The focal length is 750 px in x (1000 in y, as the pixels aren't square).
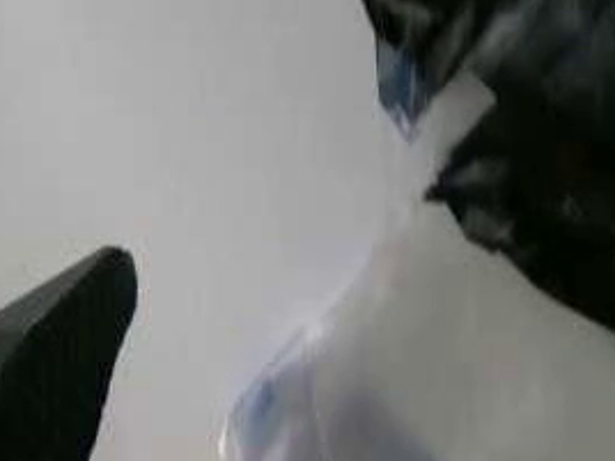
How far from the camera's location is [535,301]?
16.6 centimetres

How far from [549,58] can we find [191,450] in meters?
0.194

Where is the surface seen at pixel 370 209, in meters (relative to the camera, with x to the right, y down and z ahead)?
(0.017, -0.004, 0.190)

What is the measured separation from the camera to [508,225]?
6.07 inches

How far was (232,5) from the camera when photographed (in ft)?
0.655

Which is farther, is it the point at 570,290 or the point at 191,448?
the point at 191,448

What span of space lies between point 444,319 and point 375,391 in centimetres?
3.3

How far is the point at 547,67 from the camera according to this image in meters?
0.133

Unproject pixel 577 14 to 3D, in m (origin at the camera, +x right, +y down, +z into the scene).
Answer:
(0.047, -0.028, 0.127)

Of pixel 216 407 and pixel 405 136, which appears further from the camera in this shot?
pixel 216 407

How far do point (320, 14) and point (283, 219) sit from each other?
0.049 meters

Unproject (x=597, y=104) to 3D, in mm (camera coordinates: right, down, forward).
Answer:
(53, -17, 131)

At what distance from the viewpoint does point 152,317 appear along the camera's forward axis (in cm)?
27.2

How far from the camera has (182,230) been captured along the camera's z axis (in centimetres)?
24.4

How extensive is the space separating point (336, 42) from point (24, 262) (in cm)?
19.4

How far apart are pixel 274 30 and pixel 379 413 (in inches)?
3.35

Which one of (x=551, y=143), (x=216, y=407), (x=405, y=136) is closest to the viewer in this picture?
(x=551, y=143)

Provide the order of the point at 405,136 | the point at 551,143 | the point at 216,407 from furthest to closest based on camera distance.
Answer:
1. the point at 216,407
2. the point at 405,136
3. the point at 551,143

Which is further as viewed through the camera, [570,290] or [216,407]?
[216,407]

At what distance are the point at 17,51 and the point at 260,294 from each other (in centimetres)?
11.7

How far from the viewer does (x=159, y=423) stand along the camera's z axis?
0.291m

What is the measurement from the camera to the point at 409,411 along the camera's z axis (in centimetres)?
20.3

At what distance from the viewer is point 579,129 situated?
0.135 meters
